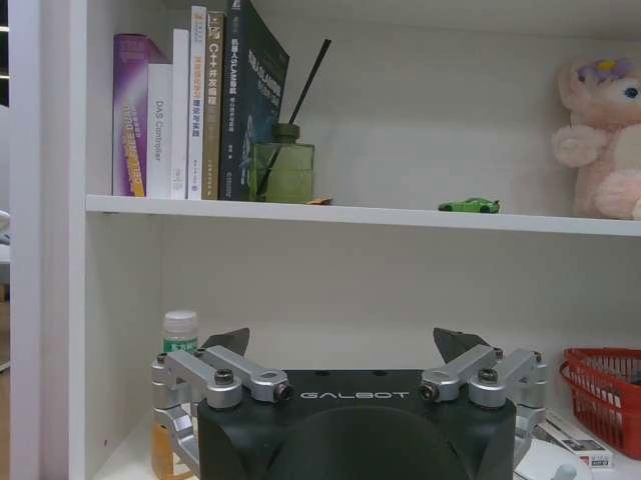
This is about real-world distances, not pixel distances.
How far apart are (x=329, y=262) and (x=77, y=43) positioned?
0.462m

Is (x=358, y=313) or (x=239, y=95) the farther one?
(x=358, y=313)

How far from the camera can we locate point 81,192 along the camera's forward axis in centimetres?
43.7

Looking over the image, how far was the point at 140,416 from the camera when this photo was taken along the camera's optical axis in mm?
622

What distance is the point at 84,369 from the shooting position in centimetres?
45.2

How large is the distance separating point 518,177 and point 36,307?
2.884ft

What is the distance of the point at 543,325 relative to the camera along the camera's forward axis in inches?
28.38

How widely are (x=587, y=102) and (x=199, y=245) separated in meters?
0.677

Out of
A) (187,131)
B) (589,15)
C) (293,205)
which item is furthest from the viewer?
(589,15)

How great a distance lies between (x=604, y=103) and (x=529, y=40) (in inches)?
6.79

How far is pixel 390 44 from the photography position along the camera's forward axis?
26.44 inches

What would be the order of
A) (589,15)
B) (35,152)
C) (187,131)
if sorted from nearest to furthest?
(187,131)
(589,15)
(35,152)

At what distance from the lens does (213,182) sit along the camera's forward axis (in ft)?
1.621

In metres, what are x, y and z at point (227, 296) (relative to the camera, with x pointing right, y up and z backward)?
(-0.165, -0.090, -0.694)

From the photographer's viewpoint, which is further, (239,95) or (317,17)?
(317,17)

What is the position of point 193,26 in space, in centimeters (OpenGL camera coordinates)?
(-15.7, 26.9, -48.0)

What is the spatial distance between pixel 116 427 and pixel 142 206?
0.324 meters

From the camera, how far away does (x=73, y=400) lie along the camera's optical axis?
453 millimetres

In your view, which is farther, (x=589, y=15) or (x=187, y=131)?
(x=589, y=15)

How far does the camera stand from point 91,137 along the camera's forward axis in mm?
448

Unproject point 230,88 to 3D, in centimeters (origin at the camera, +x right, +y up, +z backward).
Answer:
(-11.3, 19.5, -48.7)

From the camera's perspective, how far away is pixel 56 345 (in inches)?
27.63

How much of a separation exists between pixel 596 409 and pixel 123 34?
0.870 m
